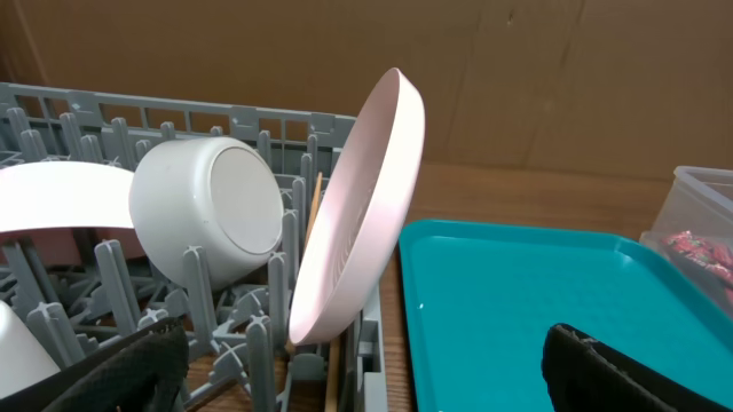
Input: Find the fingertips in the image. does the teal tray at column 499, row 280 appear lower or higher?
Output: The teal tray at column 499, row 280 is higher in the image.
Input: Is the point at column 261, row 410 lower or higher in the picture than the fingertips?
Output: In the picture, the point at column 261, row 410 appears lower than the fingertips.
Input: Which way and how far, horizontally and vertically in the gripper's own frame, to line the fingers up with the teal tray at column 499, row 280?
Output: Shift 5.3 in to the right and 6.3 in down.
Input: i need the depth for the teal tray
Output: Its depth is about 14.7 in.
